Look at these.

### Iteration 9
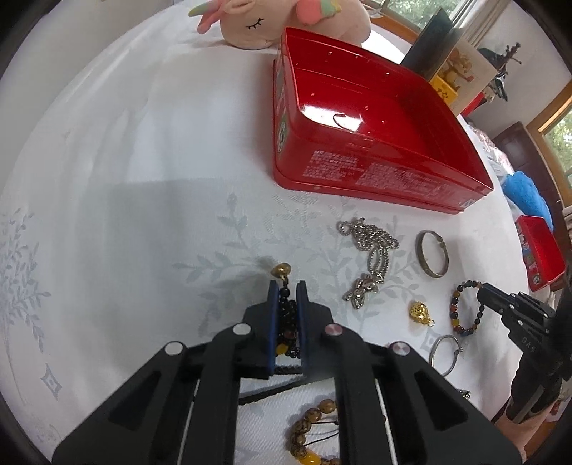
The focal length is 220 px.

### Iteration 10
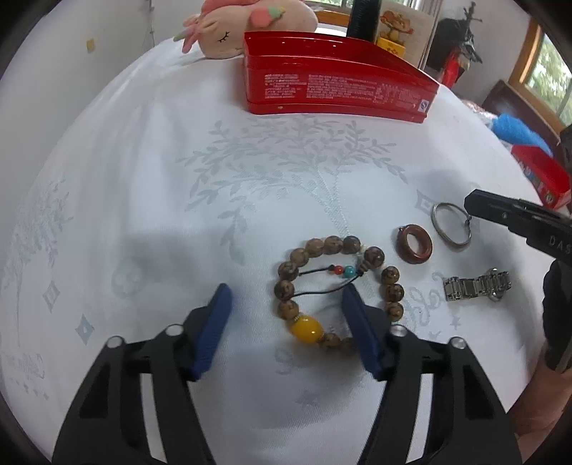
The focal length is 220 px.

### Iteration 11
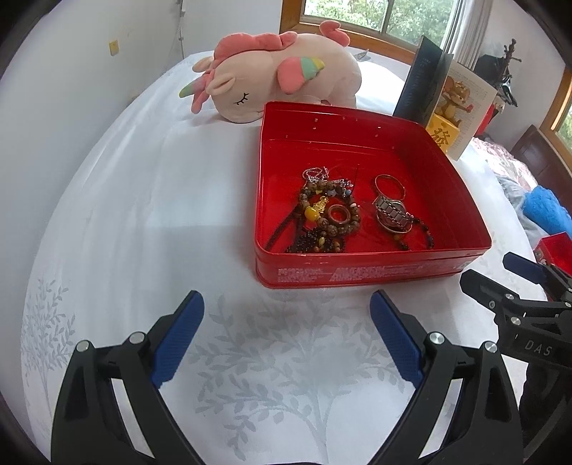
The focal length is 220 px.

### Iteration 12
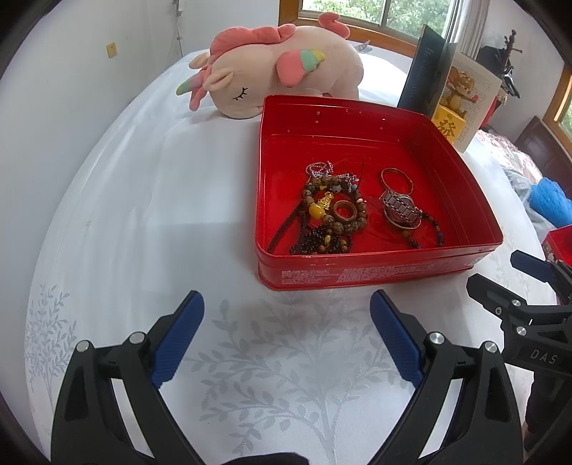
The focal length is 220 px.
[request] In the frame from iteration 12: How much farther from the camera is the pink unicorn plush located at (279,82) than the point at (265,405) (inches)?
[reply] 5.2
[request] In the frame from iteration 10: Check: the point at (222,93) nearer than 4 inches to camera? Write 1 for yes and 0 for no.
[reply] 0
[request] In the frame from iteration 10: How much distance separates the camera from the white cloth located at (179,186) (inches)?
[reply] 6.1
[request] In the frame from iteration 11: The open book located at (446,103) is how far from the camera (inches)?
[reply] 10.6
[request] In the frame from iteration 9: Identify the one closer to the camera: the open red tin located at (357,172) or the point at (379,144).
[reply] point at (379,144)
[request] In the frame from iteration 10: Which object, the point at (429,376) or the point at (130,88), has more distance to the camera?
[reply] point at (130,88)
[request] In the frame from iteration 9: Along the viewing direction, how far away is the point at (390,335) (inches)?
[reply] 5.8
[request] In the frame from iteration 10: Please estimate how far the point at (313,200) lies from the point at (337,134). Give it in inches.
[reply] 3.7
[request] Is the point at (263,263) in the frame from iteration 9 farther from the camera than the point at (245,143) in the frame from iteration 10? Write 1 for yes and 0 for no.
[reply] 0
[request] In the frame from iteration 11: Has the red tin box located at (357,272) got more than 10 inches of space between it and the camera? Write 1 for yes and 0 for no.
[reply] 0
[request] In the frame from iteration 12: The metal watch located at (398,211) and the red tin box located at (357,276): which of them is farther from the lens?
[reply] metal watch
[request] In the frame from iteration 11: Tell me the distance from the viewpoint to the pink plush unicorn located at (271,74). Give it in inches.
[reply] 10.2
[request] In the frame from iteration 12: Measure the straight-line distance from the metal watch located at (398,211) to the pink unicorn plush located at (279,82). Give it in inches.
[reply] 9.6
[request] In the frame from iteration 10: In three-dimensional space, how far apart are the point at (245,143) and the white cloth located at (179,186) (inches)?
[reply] 2.8
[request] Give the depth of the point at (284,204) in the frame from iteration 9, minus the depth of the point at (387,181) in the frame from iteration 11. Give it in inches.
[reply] -4.8
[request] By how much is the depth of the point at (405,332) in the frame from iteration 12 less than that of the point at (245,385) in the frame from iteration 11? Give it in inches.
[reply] 3.1
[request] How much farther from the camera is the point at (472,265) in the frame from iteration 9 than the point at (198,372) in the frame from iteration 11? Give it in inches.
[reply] 2.1
